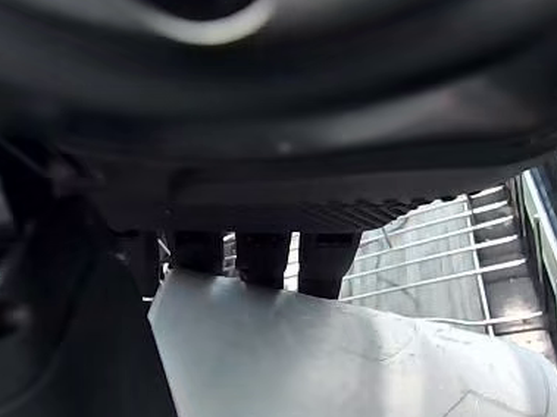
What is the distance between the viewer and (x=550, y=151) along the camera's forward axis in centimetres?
6.6

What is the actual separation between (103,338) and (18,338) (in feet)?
0.041

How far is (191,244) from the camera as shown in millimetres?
126

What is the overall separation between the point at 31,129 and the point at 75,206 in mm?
12

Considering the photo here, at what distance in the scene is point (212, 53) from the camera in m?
0.050

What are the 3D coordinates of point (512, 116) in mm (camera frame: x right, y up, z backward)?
(29, 11, -59)

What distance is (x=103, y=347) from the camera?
0.180ft

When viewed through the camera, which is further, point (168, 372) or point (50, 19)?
point (168, 372)

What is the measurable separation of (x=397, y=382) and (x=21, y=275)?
0.280ft

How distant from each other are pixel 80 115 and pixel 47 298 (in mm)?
21

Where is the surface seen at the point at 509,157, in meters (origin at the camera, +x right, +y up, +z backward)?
(0.031, 0.006, -0.064)

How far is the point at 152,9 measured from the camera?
47 millimetres

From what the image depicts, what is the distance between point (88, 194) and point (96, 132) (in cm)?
1.3

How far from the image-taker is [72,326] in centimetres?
5.1

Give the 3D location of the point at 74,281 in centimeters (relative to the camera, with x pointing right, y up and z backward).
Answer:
(-2.6, -0.9, -5.3)

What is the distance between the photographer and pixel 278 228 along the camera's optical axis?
96 millimetres

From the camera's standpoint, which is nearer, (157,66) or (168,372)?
(157,66)

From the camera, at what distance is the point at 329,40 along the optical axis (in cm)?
5.0

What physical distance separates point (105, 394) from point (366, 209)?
0.191 feet

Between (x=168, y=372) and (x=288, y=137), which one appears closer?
(x=288, y=137)

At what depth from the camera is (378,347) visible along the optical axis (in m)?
0.106
